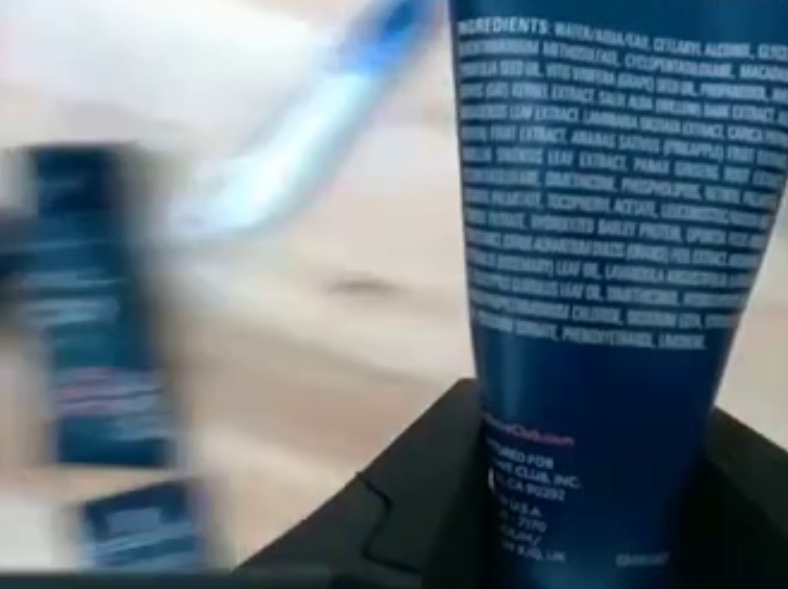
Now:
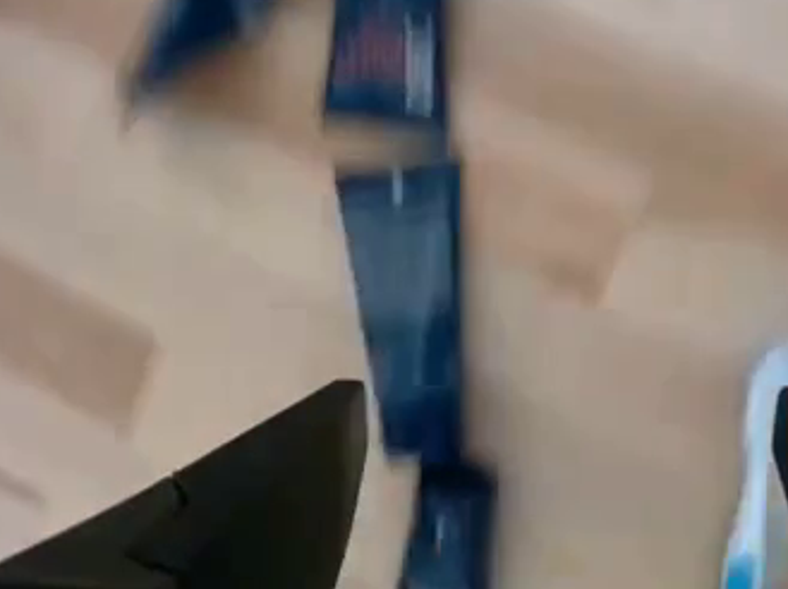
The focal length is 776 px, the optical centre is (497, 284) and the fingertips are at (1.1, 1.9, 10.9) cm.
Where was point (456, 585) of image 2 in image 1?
out of view
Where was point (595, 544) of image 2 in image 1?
out of view
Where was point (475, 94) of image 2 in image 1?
[205, 424]
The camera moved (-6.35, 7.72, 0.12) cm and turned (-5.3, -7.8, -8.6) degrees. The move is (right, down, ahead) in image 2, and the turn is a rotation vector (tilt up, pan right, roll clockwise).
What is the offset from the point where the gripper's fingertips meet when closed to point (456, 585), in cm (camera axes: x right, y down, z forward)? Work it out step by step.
Same point in image 1: out of view, so can't triangulate
Depth: about 27.6 cm
Right of the camera = (x - centre x) * depth / focal length = (456 - 497) * 27.6 / 776 = -1.5 cm
Down from the camera = (y - centre y) * depth / focal length = (585 - 284) * 27.6 / 776 = 10.7 cm
From the fingertips = (right, down, depth) - fingertips = (-1.5, 10.7, 27.6) - (1.1, 1.9, 10.9) = (-2.6, 8.8, 16.7) cm
Would the fingertips close on that exact spot? no
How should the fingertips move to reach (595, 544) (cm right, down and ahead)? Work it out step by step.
Same point in image 1: out of view, so can't triangulate
Depth: about 27.9 cm
Right of the camera = (x - centre x) * depth / focal length = (595 - 497) * 27.9 / 776 = 3.5 cm
Down from the camera = (y - centre y) * depth / focal length = (544 - 284) * 27.9 / 776 = 9.3 cm
From the fingertips = (right, down, depth) - fingertips = (3.5, 9.3, 27.9) - (1.1, 1.9, 10.9) = (2.4, 7.4, 17.0) cm
Would the fingertips close on that exact spot? no
